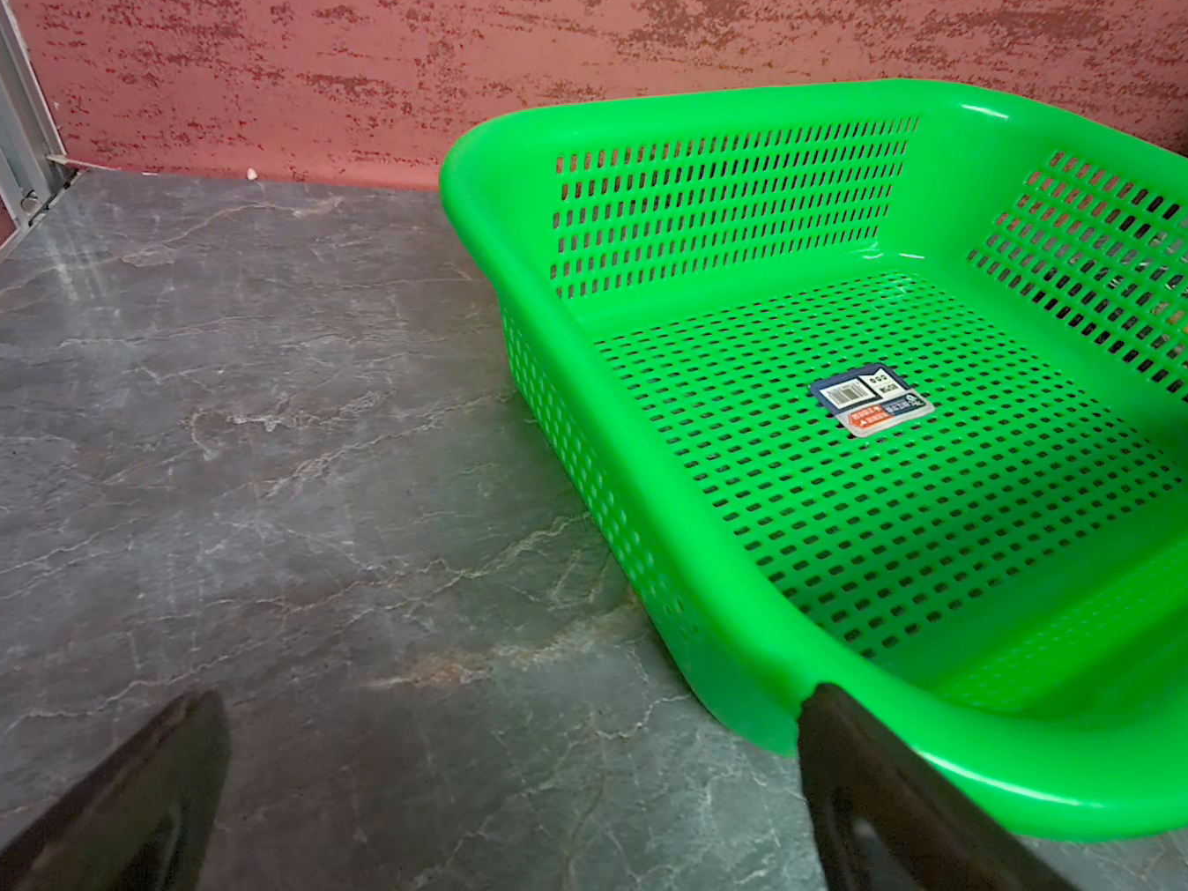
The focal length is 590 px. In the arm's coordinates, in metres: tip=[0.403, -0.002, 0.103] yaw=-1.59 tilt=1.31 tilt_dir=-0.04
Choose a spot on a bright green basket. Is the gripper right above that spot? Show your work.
Bright green basket: at (859, 496)
Spot straight below the gripper: (474, 861)
Gap right in the picture: about 0.162 m
Gap up in the picture: about 0.123 m
Picture right, in the arm's axes = (cos(yaw), sin(yaw)) = (cos(-1.59), sin(-1.59)) = (-0.019, -1.000)
Picture up, in the arm's axes = (-sin(yaw), cos(yaw)) = (1.000, -0.019)
Move = gap right * picture right + gap up * picture up = 0.162 * (-0.019, -1.000) + 0.123 * (1.000, -0.019) = (0.120, -0.164) m
Target = tip + move = (0.403, -0.002) + (0.120, -0.164) = (0.523, -0.166) m
Length of the move = sqrt(0.120^2 + (-0.164)^2) = 0.203 m
Lined up (within 0.02 m)? 0.203 >= 0.02, so no
